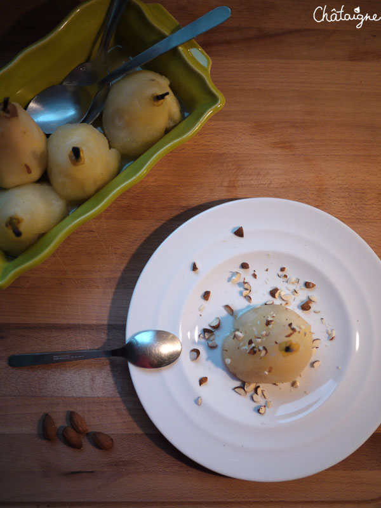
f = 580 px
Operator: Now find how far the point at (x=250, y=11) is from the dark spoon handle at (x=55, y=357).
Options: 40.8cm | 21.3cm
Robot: 40.8cm
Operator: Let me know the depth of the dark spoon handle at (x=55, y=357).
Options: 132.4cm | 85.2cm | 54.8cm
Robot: 54.8cm
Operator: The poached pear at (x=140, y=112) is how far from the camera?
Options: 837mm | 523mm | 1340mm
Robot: 523mm
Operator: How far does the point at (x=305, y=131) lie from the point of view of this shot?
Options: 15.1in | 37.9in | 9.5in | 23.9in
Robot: 23.9in
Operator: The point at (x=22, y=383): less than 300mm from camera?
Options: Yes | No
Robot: No
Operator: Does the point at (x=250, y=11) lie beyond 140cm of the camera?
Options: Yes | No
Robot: No
